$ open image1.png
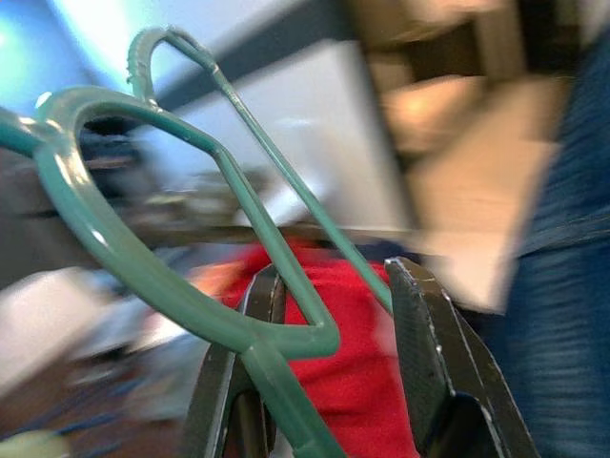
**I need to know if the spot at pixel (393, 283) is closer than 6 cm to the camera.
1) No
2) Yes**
1

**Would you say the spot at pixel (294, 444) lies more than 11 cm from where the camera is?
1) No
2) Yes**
1

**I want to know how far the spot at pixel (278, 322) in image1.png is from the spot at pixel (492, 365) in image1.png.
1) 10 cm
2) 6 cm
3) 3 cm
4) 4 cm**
4

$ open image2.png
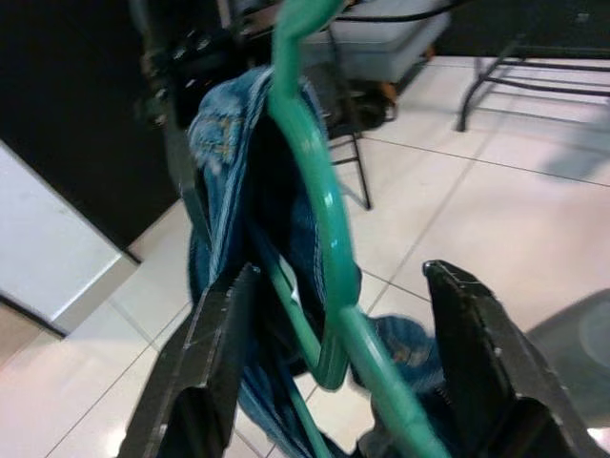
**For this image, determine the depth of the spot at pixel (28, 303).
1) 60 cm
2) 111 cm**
2

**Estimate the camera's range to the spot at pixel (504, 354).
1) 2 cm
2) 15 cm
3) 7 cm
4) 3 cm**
3

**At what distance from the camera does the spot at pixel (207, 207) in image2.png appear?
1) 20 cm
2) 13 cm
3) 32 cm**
2

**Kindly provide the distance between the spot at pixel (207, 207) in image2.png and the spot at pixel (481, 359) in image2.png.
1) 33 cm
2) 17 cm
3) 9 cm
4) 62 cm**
3

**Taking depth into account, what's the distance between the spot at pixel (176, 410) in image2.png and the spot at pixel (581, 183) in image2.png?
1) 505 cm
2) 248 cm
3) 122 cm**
3

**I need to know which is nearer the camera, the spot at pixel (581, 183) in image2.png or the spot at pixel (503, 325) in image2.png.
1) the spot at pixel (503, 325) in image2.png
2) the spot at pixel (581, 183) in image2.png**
1

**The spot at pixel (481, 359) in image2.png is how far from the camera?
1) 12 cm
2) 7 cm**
2

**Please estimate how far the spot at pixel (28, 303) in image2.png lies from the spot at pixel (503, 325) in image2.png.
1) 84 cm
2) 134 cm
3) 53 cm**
2

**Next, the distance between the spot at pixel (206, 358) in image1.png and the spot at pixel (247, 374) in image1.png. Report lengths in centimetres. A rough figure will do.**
1 cm.

